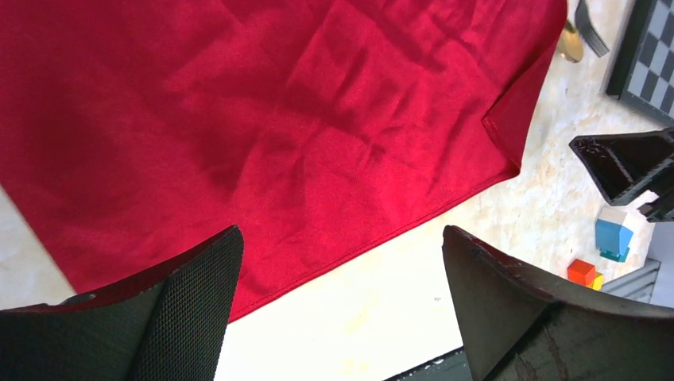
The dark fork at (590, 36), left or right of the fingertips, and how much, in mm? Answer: 274 mm right.
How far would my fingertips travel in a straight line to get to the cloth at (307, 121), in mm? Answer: Approx. 120 mm.
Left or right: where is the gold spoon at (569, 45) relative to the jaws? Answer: Right.
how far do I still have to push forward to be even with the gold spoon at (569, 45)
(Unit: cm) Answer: Approx. 25.5 cm.
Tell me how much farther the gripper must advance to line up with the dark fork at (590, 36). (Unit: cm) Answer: Approx. 29.2 cm.
